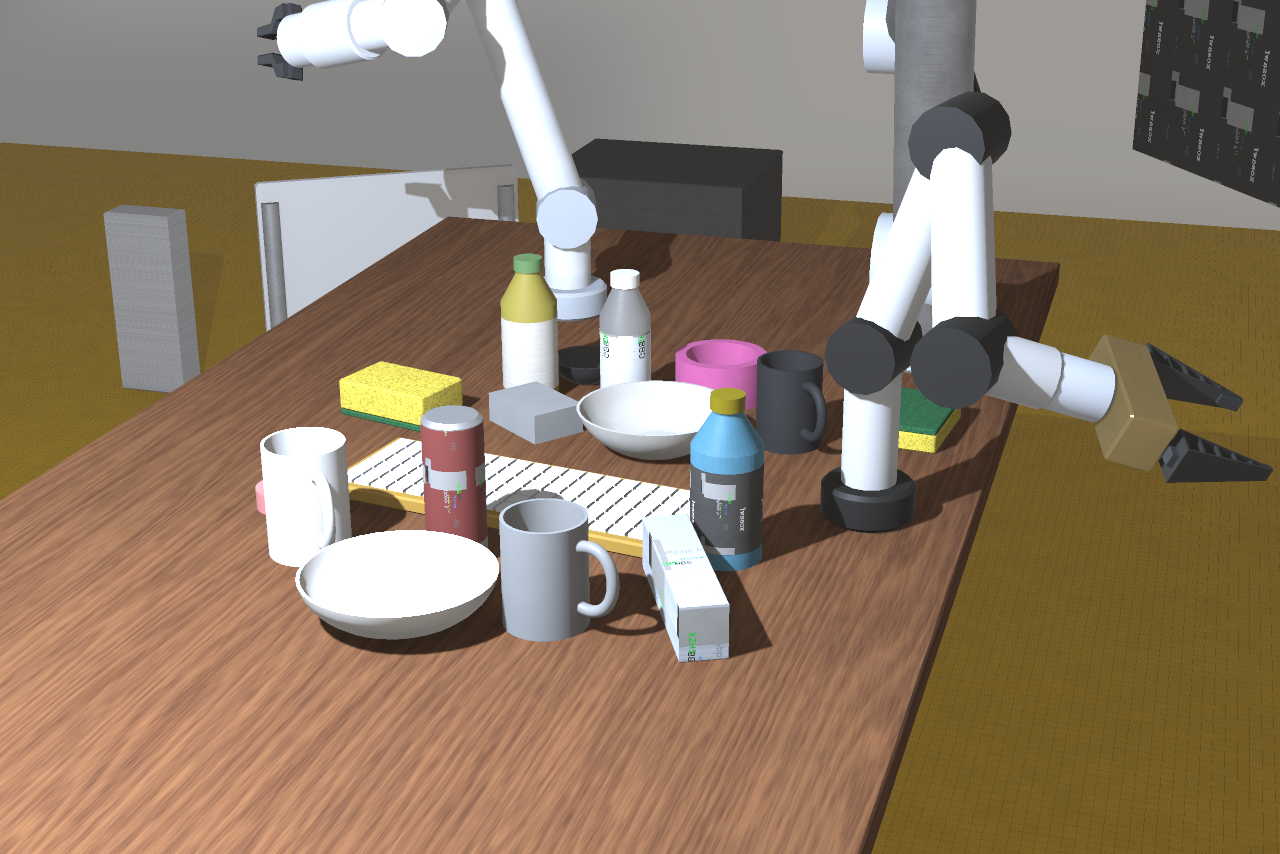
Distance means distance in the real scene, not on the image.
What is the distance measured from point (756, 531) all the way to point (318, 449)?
1.285 ft

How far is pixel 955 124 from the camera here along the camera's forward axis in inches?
59.01

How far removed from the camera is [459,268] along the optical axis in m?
2.455

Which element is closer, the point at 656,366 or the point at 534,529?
the point at 534,529

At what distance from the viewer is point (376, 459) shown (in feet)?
5.845

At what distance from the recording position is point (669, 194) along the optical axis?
4593mm

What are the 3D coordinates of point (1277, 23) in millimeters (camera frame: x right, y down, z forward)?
(2078, -1315, 6038)

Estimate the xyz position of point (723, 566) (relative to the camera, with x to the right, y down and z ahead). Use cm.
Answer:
(7.1, 11.9, 158.5)

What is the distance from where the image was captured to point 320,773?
1.286m

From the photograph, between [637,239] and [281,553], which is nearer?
[281,553]

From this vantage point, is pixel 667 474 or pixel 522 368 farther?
pixel 522 368

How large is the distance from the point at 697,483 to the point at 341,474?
0.306m

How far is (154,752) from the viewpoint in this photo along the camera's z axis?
51.68 inches

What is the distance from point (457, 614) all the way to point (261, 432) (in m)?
0.535

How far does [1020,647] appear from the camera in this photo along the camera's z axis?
10.695 ft

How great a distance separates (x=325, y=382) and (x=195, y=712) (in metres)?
0.721

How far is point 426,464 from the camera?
5.127 ft
